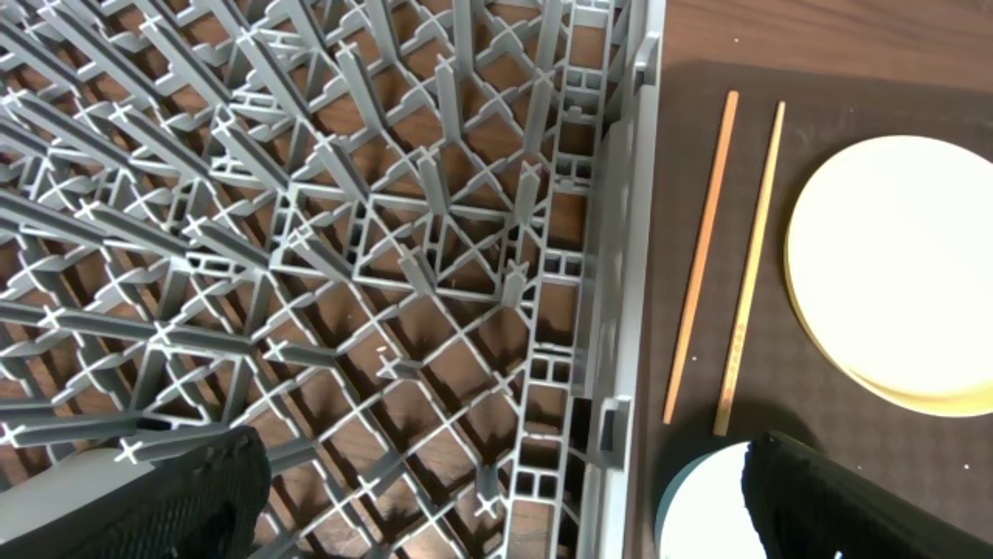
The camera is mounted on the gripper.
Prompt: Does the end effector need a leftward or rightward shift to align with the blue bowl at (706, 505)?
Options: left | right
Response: right

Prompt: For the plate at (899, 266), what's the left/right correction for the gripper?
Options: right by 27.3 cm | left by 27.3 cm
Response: right by 27.3 cm

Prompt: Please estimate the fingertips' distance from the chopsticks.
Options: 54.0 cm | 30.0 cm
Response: 30.0 cm

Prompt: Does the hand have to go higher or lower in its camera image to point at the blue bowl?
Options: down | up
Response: down

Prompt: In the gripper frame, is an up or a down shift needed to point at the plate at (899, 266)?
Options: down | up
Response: down

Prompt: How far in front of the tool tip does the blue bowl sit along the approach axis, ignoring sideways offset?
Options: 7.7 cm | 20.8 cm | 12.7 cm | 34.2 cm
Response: 12.7 cm

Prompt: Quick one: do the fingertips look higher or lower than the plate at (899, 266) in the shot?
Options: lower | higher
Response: lower

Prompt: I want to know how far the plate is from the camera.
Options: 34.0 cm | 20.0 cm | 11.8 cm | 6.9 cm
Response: 34.0 cm

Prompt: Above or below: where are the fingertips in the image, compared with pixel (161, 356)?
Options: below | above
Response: below

